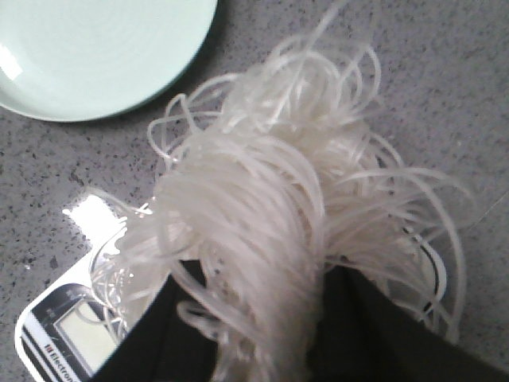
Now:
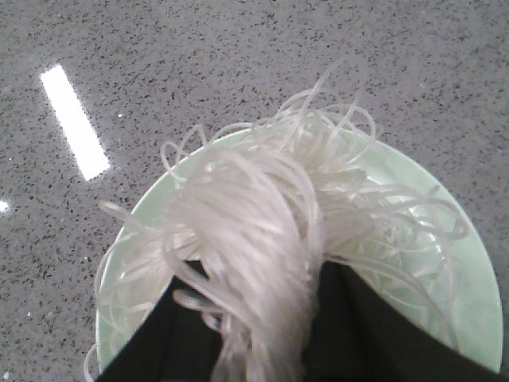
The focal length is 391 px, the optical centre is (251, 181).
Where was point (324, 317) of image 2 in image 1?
on the gripper
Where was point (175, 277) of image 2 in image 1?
on the gripper
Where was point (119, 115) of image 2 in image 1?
out of view
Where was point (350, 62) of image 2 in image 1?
out of view
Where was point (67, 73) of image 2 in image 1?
out of view
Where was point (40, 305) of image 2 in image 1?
out of view
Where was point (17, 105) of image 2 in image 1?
out of view
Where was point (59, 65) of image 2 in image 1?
out of view
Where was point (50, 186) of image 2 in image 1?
out of view
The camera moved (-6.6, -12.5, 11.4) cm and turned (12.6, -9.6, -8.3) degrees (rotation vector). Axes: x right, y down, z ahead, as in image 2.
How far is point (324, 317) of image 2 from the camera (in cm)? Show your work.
In image 1: it moves with the camera, so can't triangulate
Estimated depth ≈ 8.9 cm
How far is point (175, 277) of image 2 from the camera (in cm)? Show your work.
In image 1: it moves with the camera, so can't triangulate
Estimated depth ≈ 10.1 cm
